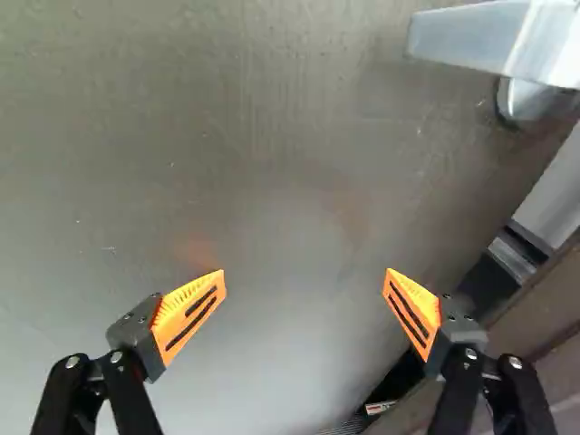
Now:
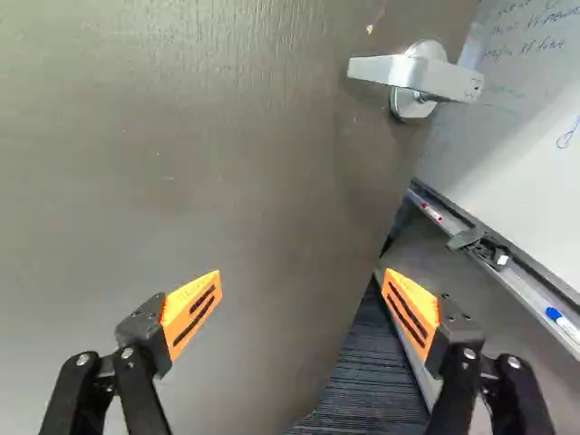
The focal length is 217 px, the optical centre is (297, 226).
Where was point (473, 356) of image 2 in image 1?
on the gripper
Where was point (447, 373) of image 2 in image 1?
on the gripper
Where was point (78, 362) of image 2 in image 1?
on the gripper
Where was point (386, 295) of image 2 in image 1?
on the gripper
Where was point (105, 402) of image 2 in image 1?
on the gripper
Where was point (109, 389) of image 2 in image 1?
on the gripper
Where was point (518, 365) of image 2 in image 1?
on the gripper
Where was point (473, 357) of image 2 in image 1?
on the gripper
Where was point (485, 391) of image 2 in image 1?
on the gripper
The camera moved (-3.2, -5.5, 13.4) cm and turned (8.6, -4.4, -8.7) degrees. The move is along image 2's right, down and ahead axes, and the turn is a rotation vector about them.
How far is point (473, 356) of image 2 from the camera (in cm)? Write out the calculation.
In image 1: it moves with the camera, so can't triangulate
Estimated depth ≈ 10.3 cm
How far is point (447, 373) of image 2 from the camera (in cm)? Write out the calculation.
In image 1: it moves with the camera, so can't triangulate
Estimated depth ≈ 9.6 cm
